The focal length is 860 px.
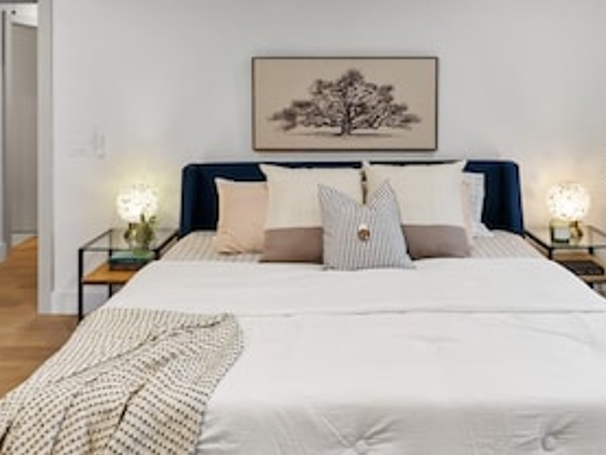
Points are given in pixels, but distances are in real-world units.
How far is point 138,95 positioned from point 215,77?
475 millimetres

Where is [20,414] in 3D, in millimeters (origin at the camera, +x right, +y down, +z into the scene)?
(-677, 451, 2098)

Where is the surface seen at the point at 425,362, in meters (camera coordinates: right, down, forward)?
(0.34, 0.37, 2.34)

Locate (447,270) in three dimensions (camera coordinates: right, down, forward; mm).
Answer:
(607, 180, 3599)

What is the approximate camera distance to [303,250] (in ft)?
13.0

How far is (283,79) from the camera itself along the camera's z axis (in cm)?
516

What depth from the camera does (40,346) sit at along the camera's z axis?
475 cm

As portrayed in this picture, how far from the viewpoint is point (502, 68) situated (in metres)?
5.13

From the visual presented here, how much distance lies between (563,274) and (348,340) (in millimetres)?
1330

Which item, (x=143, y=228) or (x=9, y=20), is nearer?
(x=143, y=228)

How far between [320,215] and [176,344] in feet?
5.51

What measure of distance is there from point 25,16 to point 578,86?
209 inches

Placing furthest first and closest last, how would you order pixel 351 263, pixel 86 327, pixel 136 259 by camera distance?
pixel 136 259, pixel 351 263, pixel 86 327

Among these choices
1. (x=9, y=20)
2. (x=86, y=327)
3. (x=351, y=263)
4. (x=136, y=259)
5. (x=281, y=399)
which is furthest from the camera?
(x=9, y=20)

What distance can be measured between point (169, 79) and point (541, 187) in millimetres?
2327

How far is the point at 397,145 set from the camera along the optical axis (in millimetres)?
5158

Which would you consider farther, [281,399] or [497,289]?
[497,289]

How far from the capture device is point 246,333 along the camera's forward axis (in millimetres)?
2641

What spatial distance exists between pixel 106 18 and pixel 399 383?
3.76m

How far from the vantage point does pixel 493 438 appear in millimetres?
2049

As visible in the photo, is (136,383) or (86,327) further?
(86,327)

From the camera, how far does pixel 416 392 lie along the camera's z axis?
2117 millimetres

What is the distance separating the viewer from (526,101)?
514 cm
